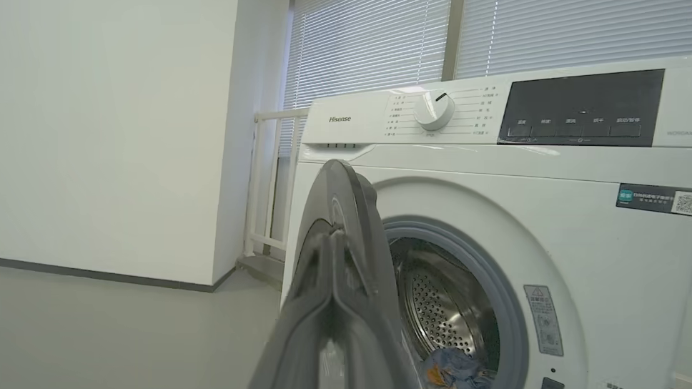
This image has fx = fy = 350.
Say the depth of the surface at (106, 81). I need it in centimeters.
145.2 cm.
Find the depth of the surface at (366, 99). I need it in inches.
22.4 in.
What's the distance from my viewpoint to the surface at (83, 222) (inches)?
62.4 in.
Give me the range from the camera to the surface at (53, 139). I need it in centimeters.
146.2 cm.
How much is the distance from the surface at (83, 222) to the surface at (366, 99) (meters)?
1.663 m.
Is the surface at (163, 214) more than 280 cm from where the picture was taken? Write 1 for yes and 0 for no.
0
